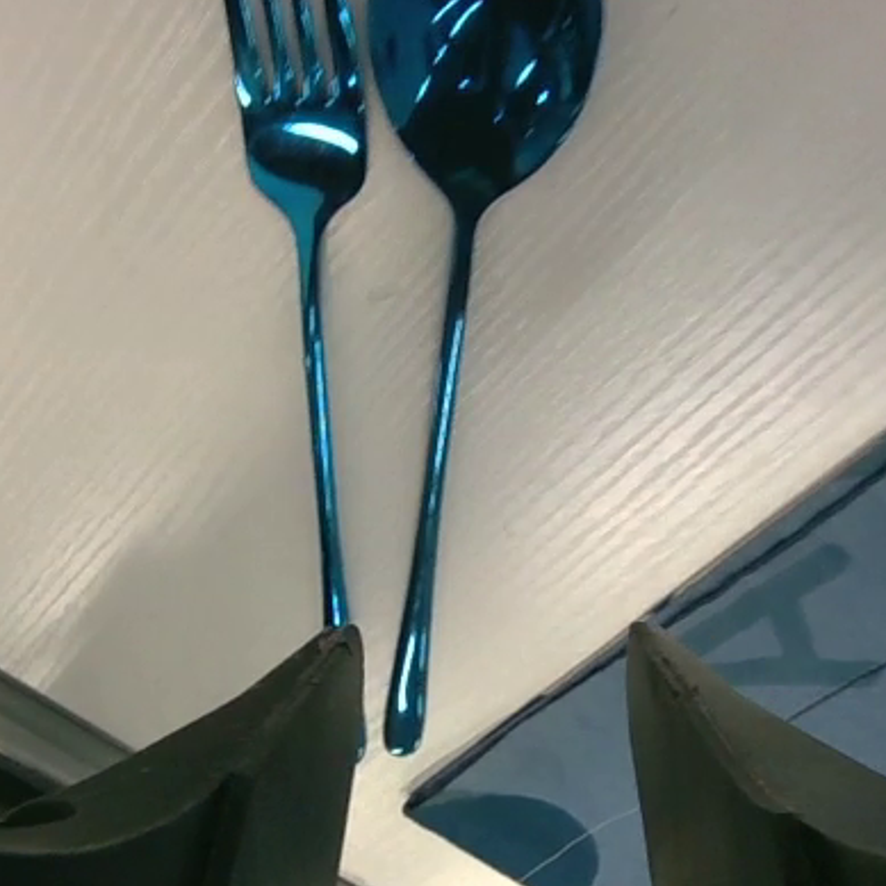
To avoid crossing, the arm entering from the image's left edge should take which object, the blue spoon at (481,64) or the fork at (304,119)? the fork
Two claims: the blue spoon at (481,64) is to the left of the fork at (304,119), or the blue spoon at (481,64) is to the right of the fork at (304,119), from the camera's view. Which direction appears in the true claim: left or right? right
